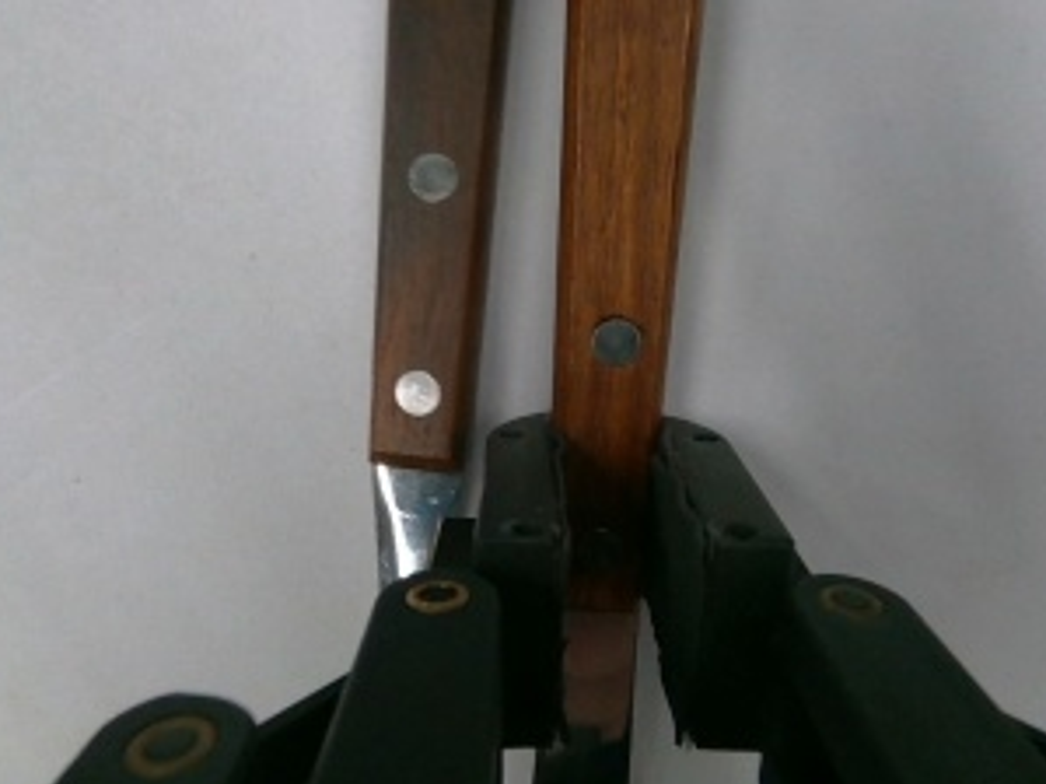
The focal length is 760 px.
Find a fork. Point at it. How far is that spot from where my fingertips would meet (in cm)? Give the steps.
Where the fingertips would meet: pixel (584, 464), depth ≈ 11.2 cm
Fork: pixel (432, 264), depth ≈ 9.6 cm
Forward = object depth - fingertip depth = 9.6 - 11.2 = -1.6 cm
Right of the fingertips ≈ -2.0 cm
Down from the fingertips ≈ -2.6 cm
Straight-line distance = √(forward² + right² + down²) = √((-1.6)² + (-2.0)² + (-2.6)²) = 3.6 cm
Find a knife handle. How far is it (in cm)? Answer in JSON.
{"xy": [624, 264], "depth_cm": 8.0}
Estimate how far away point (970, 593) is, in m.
0.11
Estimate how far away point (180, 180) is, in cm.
10.3
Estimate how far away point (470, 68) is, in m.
0.09
